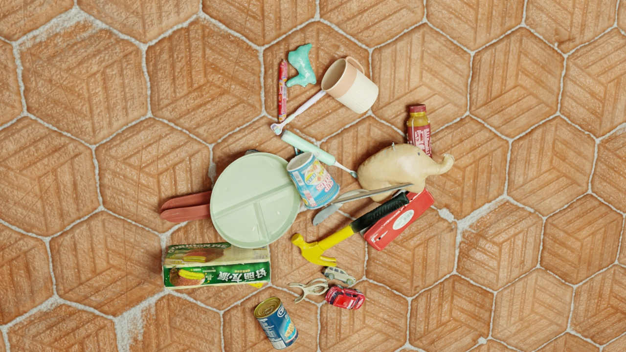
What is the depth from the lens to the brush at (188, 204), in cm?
103.7
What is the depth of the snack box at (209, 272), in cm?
105.7
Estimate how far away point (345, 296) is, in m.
1.141
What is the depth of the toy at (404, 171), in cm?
106.0
